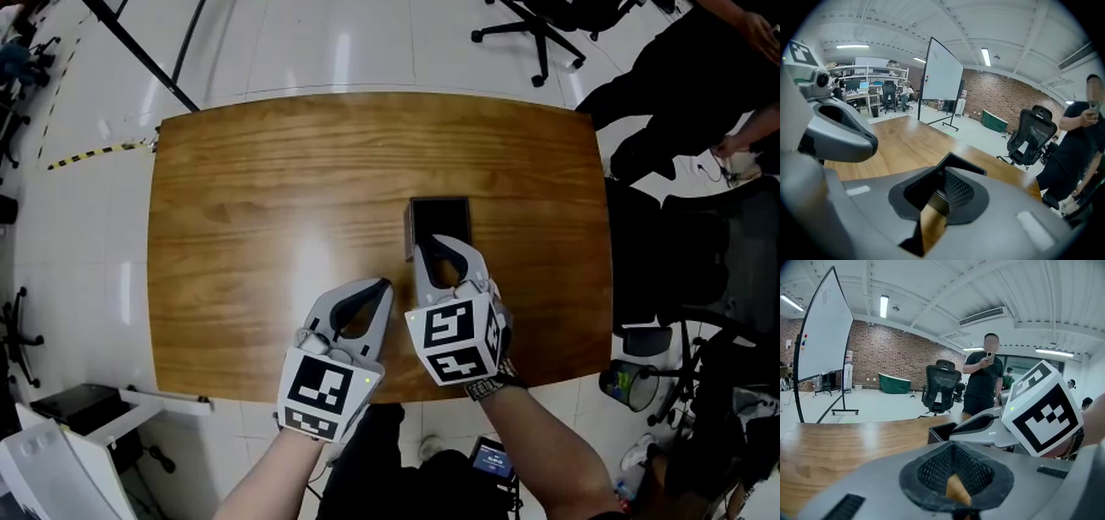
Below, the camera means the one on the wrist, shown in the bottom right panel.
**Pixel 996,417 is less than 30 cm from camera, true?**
Yes.

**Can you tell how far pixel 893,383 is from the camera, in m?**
Approximately 3.329 m.

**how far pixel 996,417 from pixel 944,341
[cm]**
Approximately 540.4 cm.

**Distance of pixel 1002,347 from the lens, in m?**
Approximately 4.018 m.

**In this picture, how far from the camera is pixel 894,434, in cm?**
Approximately 33.3 cm.

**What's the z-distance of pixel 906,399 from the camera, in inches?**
Approximately 122.3 in.

